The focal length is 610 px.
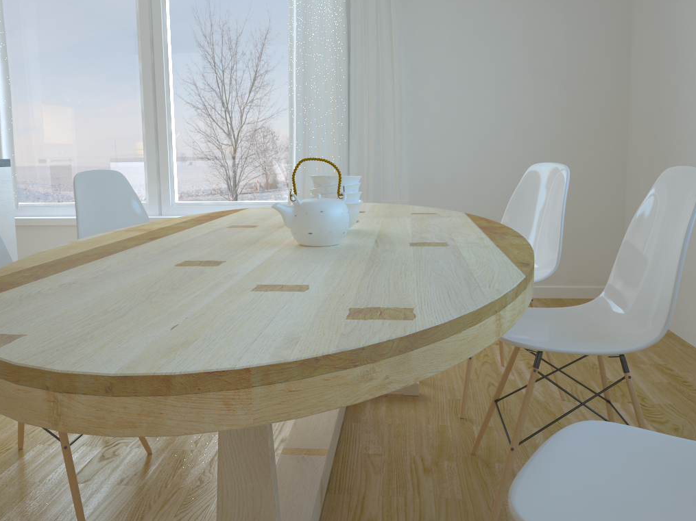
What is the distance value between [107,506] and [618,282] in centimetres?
157

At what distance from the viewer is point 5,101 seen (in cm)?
405

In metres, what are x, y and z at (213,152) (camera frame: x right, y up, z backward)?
(-0.92, 0.74, -4.10)

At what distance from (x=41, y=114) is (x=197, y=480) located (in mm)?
3336

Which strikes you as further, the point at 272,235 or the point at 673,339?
the point at 673,339

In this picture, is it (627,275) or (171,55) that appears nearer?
(627,275)

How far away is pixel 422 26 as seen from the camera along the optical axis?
12.3 feet

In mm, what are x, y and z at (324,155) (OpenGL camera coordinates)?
(-153, 672, -3825)

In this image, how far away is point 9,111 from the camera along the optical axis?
4.07 metres

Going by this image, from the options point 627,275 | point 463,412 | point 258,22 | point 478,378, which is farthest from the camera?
point 258,22

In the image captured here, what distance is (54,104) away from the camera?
415 cm

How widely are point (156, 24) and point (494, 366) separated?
3064 mm

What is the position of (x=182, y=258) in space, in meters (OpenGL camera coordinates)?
(-0.36, 0.00, -1.31)

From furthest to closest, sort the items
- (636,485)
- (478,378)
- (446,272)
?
(478,378) > (446,272) > (636,485)

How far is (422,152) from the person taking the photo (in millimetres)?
3875

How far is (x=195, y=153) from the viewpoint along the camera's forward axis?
4.12m

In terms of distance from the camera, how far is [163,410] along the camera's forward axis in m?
0.63

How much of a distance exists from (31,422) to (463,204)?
3465mm

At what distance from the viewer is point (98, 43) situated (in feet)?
13.3

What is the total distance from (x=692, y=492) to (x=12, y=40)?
15.2 feet

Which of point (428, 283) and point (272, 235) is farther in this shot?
point (272, 235)

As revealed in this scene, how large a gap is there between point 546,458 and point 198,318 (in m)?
0.58

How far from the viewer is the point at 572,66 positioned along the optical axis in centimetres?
370
